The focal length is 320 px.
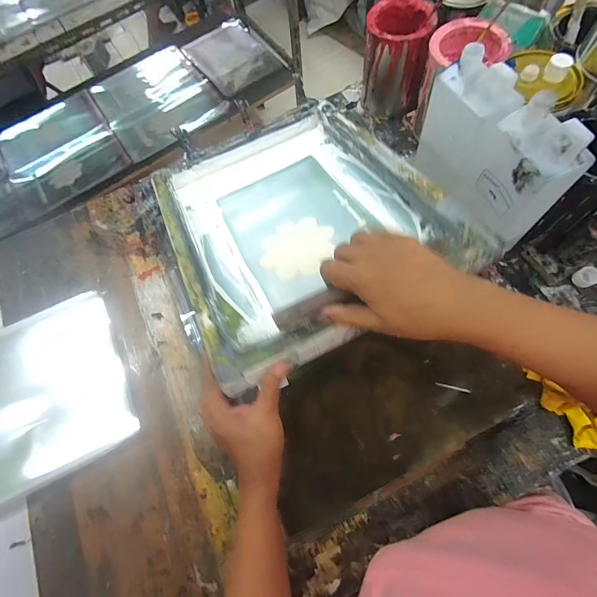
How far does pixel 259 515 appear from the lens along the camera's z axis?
1.067 feet

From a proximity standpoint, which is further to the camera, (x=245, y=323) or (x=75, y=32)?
(x=75, y=32)

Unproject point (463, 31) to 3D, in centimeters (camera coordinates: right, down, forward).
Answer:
(24.9, -40.0, 48.4)

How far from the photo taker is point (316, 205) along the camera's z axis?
1.667 ft

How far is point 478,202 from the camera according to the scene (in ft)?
1.453

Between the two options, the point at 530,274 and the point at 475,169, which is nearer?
the point at 475,169

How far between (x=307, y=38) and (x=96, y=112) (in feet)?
4.852

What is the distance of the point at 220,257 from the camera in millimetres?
491

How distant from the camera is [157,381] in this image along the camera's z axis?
49.3cm

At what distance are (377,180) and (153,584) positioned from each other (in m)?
0.628

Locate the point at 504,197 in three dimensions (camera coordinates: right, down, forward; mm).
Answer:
(255, -124, 393)

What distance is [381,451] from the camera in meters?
0.551

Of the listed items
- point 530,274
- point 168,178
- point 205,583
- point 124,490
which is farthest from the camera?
point 168,178

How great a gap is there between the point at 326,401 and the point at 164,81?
54.90 inches

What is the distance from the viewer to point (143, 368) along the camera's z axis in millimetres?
503

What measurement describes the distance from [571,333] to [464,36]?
48.5 cm

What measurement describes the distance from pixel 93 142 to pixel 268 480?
136.0 centimetres

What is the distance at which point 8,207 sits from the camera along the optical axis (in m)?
1.132

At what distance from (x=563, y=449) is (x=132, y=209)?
30.85 inches

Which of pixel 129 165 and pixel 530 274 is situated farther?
pixel 129 165

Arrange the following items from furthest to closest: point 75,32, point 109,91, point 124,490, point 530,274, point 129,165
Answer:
point 109,91 > point 129,165 > point 75,32 > point 530,274 > point 124,490

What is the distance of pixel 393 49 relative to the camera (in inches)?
20.37

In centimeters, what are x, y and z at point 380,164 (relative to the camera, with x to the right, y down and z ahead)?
(12.3, -20.0, 48.2)
